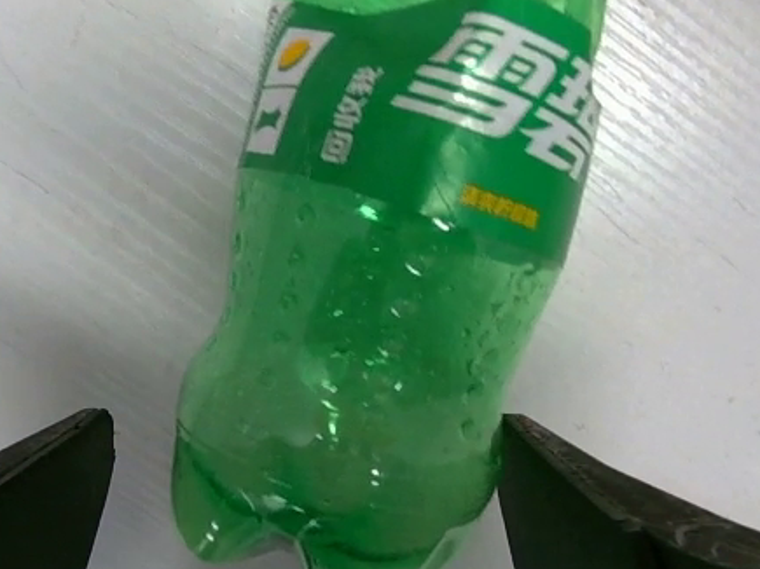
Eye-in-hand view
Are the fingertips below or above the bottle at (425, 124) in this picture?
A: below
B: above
A
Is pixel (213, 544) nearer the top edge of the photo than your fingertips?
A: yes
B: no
B
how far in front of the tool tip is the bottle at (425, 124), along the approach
1.1 centimetres
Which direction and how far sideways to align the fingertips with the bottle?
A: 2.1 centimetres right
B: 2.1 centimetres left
A
